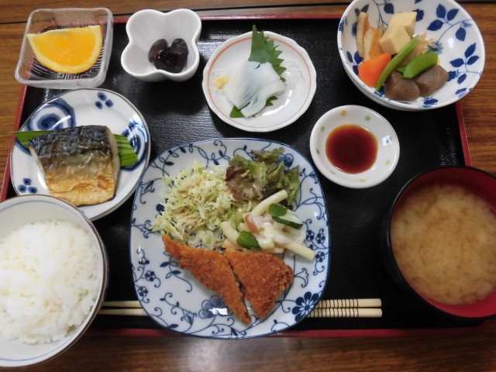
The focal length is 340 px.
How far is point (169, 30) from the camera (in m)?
0.313
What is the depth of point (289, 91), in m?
0.322
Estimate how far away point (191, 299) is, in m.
0.284
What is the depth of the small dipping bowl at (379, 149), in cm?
31.2
